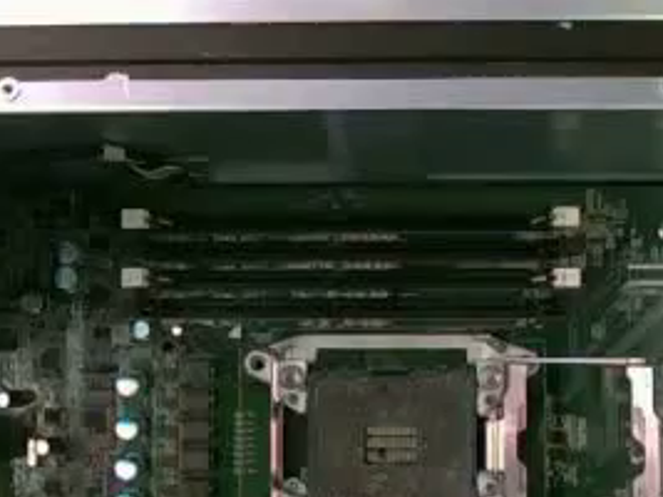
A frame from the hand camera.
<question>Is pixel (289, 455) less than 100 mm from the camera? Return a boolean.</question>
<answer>False</answer>
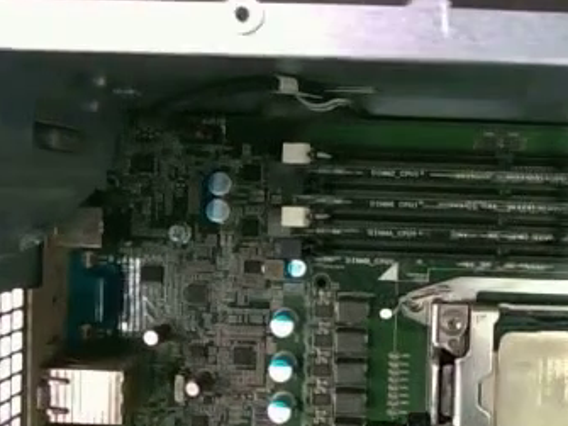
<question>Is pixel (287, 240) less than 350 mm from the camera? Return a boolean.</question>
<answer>True</answer>
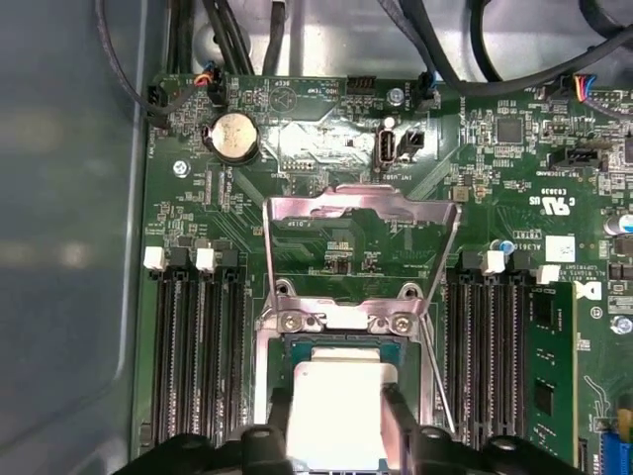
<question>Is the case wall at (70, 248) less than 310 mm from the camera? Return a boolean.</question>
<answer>True</answer>
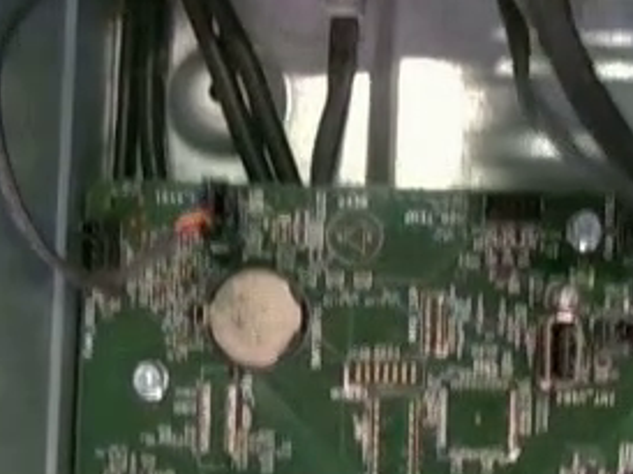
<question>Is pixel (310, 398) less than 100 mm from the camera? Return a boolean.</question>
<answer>False</answer>
